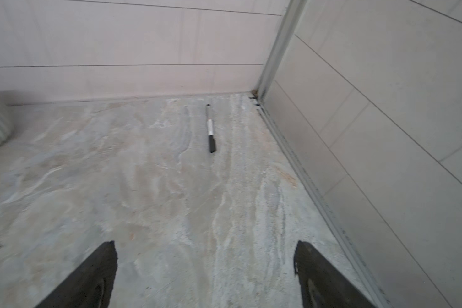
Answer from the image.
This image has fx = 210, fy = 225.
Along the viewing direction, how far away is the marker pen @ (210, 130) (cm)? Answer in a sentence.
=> The camera sees the marker pen @ (210, 130) at a depth of 48.7 cm.
